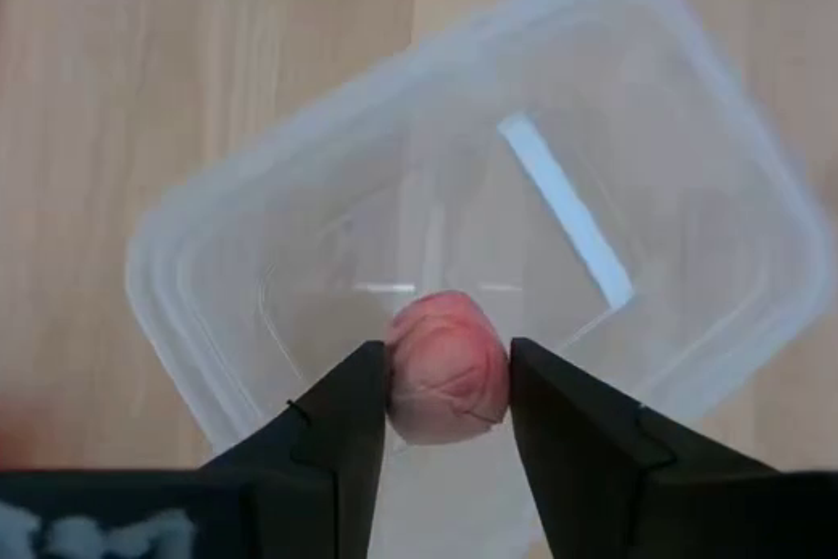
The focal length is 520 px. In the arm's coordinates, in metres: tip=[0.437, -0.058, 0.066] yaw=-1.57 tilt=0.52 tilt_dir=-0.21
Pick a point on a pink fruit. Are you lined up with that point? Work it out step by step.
Pink fruit: at (448, 356)
Going straight down, the gripper lands at: (445, 359)
Error right in the picture: about -0.002 m
Error up in the picture: about 0.001 m
Picture right, in the arm's axes = (cos(yaw), sin(yaw)) = (cos(-1.57), sin(-1.57)) = (0.001, -1.000)
Picture up, in the arm's axes = (-sin(yaw), cos(yaw)) = (1.000, 0.001)
Move = error right * picture right + error up * picture up = -0.002 * (0.001, -1.000) + 0.001 * (1.000, 0.001) = (0.001, 0.002) m
Target = tip + move = (0.437, -0.058) + (0.001, 0.002) = (0.438, -0.056) m
Length of the move = sqrt(0.001^2 + 0.002^2) = 0.002 m
Lined up (within 0.02 m)? 0.002 < 0.02, so yes
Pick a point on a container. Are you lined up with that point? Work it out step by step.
Container: at (542, 169)
Going straight down, the gripper lands at: (445, 359)
Error right in the picture: about 0.052 m
Error up in the picture: about 0.068 m
Picture right, in the arm's axes = (cos(yaw), sin(yaw)) = (cos(-1.57), sin(-1.57)) = (0.001, -1.000)
Picture up, in the arm's axes = (-sin(yaw), cos(yaw)) = (1.000, 0.001)
Move = error right * picture right + error up * picture up = 0.052 * (0.001, -1.000) + 0.068 * (1.000, 0.001) = (0.068, -0.052) m
Target = tip + move = (0.437, -0.058) + (0.068, -0.052) = (0.505, -0.110) m
Length of the move = sqrt(0.068^2 + (-0.052)^2) = 0.086 m
Lined up (within 0.02 m)? 0.086 >= 0.02, so no
